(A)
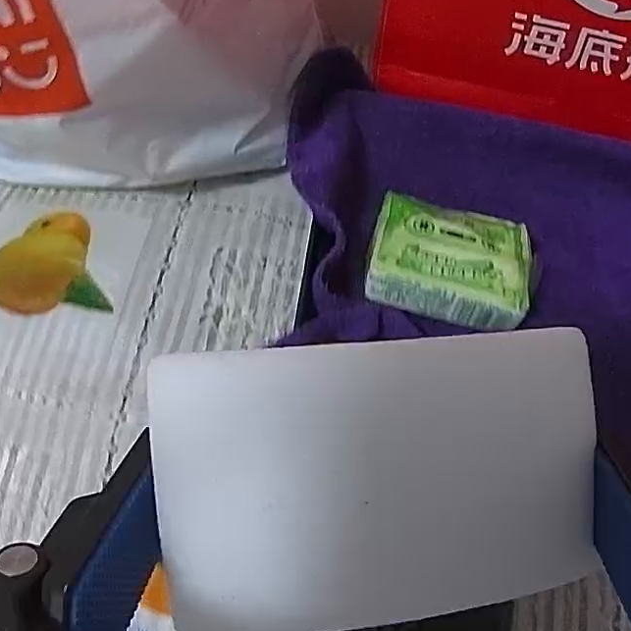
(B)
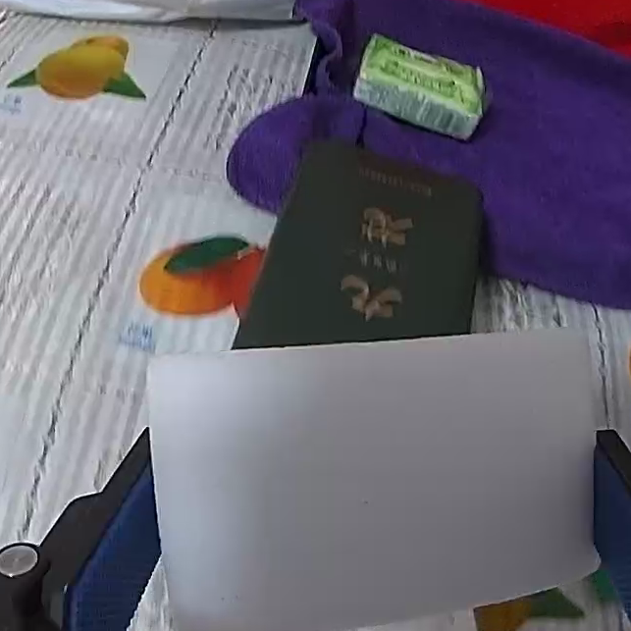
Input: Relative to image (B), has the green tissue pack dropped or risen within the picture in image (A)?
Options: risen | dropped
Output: dropped
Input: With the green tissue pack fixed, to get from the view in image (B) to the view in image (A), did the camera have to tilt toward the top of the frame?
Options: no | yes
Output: yes
